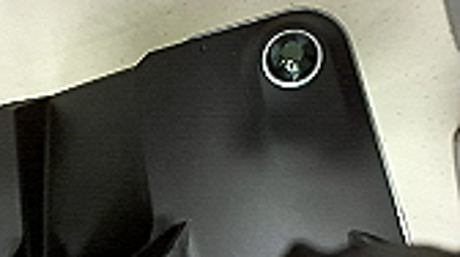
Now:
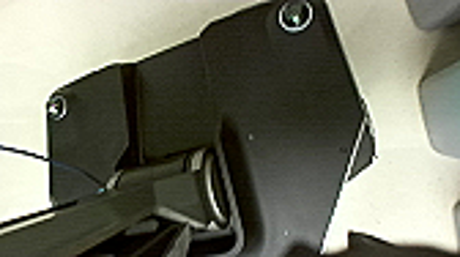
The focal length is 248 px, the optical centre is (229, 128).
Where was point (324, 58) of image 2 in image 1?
[340, 141]
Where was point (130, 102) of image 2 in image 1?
[32, 164]
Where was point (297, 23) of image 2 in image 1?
[294, 74]
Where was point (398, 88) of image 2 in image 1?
[425, 137]
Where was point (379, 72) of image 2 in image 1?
[401, 112]
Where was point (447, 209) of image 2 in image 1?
out of view
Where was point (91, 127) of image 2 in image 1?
out of view
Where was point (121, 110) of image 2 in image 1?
[15, 180]
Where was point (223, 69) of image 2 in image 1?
[166, 139]
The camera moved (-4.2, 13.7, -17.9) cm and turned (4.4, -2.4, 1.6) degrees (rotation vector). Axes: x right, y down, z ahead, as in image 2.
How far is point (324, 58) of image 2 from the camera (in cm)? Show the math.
Match in image 1: (340, 141)
Lens distortion: small
With the camera's turn undone = (340, 141) rotated by (-4.4, 2.4, -1.6) degrees = (354, 157)
Disparity in y = 157 - 58 = 99 px
Pixels from centre = 157 - 128 = 29 px
Depth = (focal length * move down - pixels from centre * move ahead) / disparity = (248 * 13.7 - 29 * (-17.9)) / 99 = (3397.6 - (-519.1)) / 99 = 3916.7 / 99 = 39.6 cm
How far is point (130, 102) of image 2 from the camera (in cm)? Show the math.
Match in image 1: (32, 164)
Lens distortion: small
With the camera's turn undone = (32, 164) rotated by (-4.4, 2.4, -1.6) degrees = (47, 188)
Disparity in y = 188 - 102 = 86 px
Pixels from centre = 188 - 128 = 60 px
Depth = (focal length * move down - pixels from centre * move ahead) / disparity = (248 * 13.7 - 60 * (-17.9)) / 86 = (3397.6 - (-1074)) / 86 = 4471.6 / 86 = 52.0 cm
